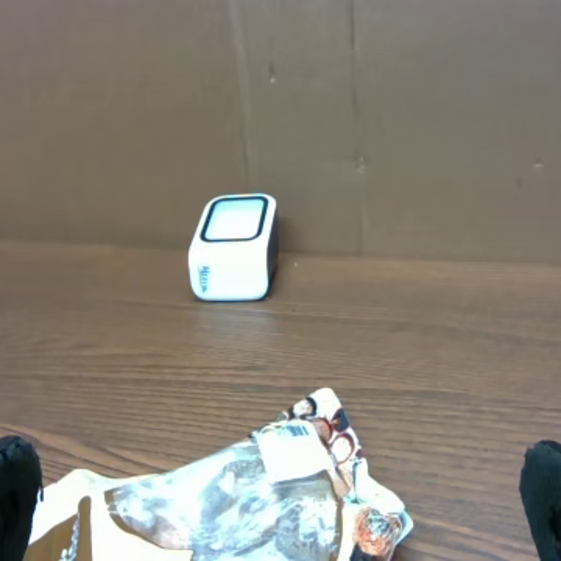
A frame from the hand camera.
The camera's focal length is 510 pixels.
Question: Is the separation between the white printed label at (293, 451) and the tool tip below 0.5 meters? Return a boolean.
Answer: True

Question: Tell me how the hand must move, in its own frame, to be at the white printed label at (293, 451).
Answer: Right 0.005 meters / down 0.153 meters / forward 0.166 meters

